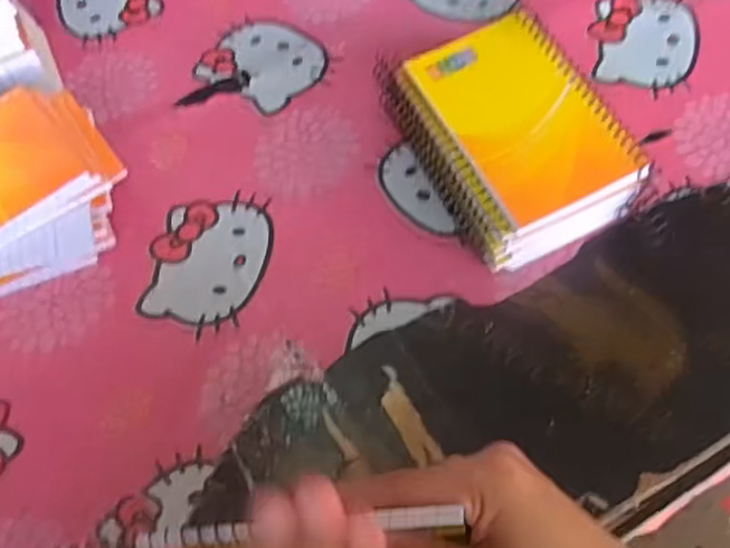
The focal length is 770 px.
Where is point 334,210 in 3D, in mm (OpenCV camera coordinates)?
(-18, -38, 473)

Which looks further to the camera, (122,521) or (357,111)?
(357,111)

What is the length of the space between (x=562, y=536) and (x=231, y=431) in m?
0.19

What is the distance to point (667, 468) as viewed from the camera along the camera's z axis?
373mm

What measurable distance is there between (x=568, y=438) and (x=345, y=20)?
330mm

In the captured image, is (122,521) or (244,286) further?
(244,286)

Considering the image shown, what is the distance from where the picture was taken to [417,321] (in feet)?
1.41

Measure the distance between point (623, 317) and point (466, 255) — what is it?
95 millimetres

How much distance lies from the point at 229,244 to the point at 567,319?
0.667ft

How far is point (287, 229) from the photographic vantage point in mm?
470

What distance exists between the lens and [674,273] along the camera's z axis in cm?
42.3

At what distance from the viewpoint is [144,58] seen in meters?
0.56

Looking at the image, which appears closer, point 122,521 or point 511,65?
point 122,521

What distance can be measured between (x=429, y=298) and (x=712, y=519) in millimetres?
951

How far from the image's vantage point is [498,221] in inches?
15.76

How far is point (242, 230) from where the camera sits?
0.47 meters

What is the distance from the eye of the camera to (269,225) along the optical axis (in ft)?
1.56

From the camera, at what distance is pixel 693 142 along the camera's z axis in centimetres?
46.4

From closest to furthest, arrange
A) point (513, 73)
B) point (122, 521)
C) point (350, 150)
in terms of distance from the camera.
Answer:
point (122, 521), point (513, 73), point (350, 150)

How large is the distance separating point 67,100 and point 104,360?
159mm

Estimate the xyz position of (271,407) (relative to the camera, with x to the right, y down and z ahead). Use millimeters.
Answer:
(-50, 71, 416)

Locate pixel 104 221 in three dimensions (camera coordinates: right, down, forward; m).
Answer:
(-0.153, -0.030, 0.471)

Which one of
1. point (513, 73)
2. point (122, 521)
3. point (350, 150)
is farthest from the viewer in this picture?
point (350, 150)
